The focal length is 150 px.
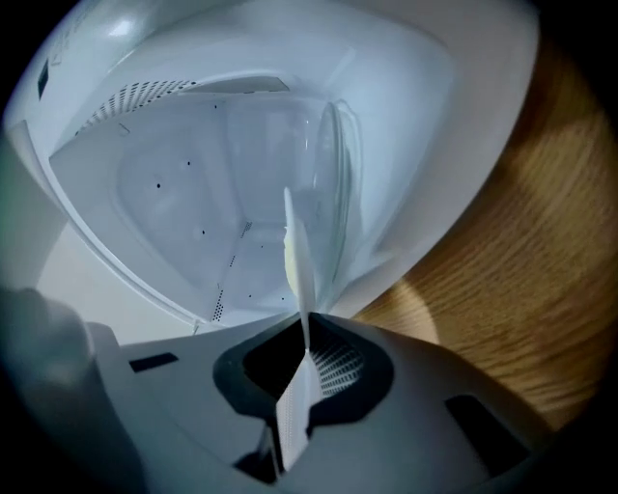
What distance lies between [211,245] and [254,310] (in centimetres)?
14.1

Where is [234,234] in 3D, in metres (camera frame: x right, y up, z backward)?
(-0.177, 0.023, -0.314)

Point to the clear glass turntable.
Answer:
[326,183]

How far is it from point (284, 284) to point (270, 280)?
0.03 m

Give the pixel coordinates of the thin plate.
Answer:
(295,245)

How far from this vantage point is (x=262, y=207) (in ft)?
1.16

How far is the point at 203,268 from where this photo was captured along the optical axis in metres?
0.21

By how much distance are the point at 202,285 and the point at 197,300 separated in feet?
0.09

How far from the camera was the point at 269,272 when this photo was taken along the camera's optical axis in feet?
0.99

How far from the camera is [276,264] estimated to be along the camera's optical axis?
31.9 centimetres

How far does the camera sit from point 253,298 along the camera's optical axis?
0.26m

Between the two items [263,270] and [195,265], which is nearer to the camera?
[195,265]

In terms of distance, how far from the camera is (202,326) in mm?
201

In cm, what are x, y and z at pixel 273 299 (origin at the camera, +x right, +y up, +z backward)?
(-7.1, -10.5, -26.4)

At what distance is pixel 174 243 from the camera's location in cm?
15.3

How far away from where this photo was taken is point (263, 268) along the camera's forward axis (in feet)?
1.01

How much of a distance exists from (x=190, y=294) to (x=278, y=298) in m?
0.15
